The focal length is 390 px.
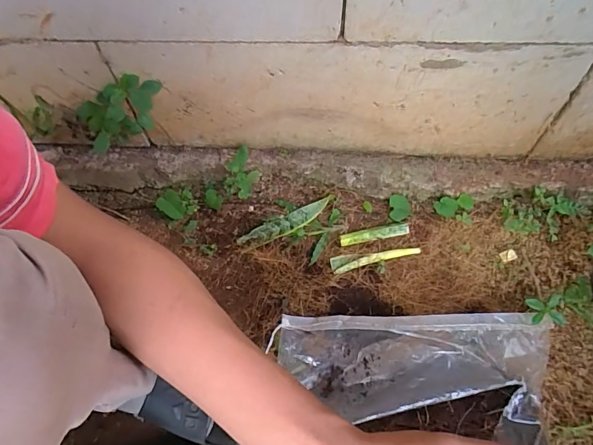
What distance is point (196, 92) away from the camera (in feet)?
1.81

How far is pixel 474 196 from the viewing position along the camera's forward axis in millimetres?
601

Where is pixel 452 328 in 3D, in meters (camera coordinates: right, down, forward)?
(0.203, 0.139, 0.515)

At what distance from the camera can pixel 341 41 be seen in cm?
45.4

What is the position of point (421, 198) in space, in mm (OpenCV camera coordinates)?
(196, -37, 616)

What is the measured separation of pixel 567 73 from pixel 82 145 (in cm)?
71.7

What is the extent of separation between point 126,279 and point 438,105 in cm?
44.1

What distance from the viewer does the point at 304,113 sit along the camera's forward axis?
1.850ft

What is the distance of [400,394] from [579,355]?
24.9 centimetres

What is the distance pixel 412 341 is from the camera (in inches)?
20.63

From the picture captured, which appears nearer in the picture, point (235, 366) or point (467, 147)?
point (235, 366)

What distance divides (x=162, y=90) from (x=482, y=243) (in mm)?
524

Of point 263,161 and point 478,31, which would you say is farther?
point 263,161

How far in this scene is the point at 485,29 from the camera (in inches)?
16.60

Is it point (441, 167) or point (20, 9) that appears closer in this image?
point (20, 9)

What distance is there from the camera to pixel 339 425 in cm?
28.0

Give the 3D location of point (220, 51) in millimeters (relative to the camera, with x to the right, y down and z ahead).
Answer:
(-96, -215, 486)

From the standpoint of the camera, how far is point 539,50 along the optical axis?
44.0 centimetres

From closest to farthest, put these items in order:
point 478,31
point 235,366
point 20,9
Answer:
point 235,366
point 478,31
point 20,9

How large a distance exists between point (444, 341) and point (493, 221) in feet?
0.68

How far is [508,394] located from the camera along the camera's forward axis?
46.5cm

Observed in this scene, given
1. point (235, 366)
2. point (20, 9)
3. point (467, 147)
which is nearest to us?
point (235, 366)

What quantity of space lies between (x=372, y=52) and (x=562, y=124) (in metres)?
0.29
